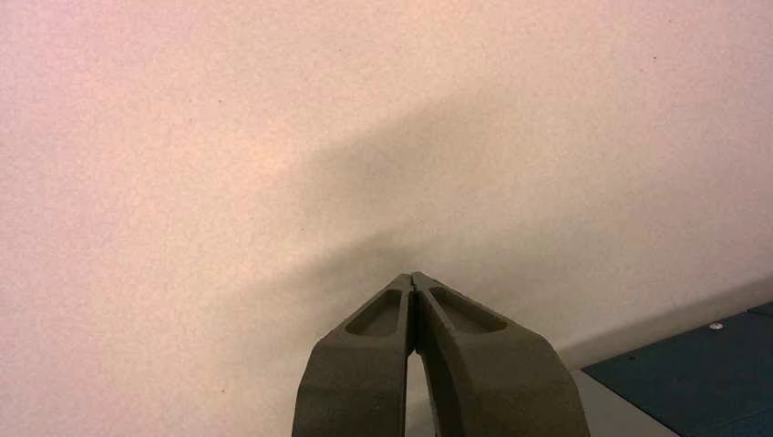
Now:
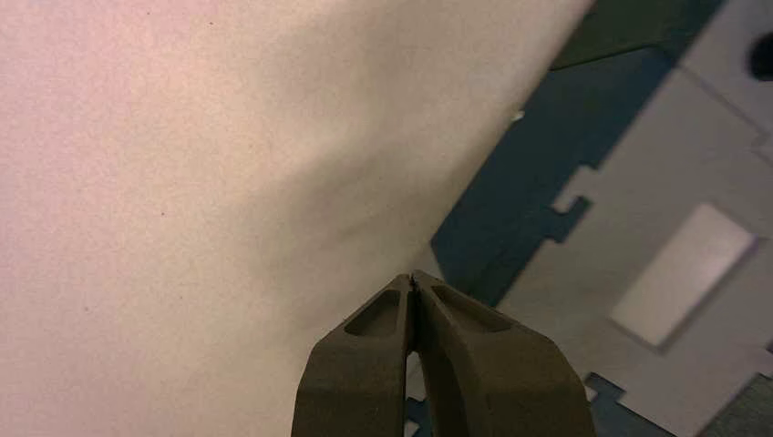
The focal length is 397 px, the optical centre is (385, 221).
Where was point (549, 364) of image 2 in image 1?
on the gripper
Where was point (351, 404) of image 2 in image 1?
on the gripper
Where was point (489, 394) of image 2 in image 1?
on the gripper
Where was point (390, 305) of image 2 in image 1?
on the gripper
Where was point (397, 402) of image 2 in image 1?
on the gripper
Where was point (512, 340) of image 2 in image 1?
on the gripper
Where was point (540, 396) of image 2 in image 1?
on the gripper
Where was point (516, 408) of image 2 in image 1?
on the gripper
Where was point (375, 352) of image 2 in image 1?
on the gripper
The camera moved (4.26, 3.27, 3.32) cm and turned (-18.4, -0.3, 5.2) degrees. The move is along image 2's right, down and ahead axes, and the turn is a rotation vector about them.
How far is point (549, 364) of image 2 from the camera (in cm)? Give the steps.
Same point in image 1: it moves with the camera, so can't triangulate
Estimated depth ≈ 7.5 cm
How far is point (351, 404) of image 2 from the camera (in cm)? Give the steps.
Same point in image 1: it moves with the camera, so can't triangulate
Estimated depth ≈ 6.9 cm
